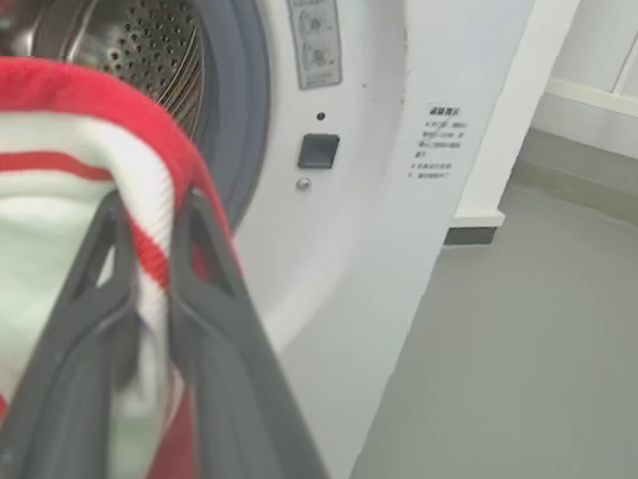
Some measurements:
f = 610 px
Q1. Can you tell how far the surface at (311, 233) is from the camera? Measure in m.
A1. Its depth is about 0.412 meters.

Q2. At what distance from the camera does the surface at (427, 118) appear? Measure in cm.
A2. Approximately 37.3 centimeters.

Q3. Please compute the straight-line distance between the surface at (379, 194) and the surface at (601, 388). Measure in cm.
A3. The distance is about 80.8 centimeters.

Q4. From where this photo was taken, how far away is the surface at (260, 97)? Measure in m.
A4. Estimated at 0.343 meters.

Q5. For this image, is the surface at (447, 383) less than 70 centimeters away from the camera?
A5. No.

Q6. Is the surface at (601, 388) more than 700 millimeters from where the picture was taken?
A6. Yes.

